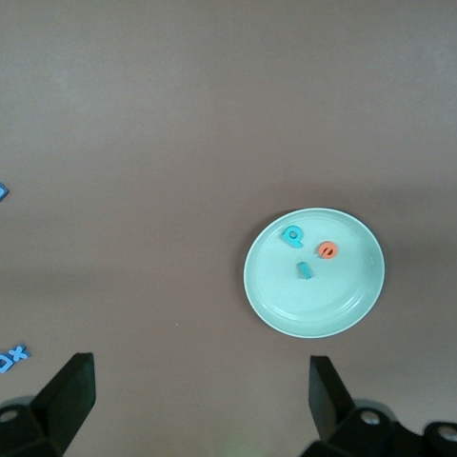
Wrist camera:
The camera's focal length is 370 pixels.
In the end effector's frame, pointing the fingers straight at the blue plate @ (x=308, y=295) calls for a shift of 13.3 cm right and 8.3 cm down.
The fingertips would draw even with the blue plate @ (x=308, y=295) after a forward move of 37.9 cm.
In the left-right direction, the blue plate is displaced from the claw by 13.3 cm right.
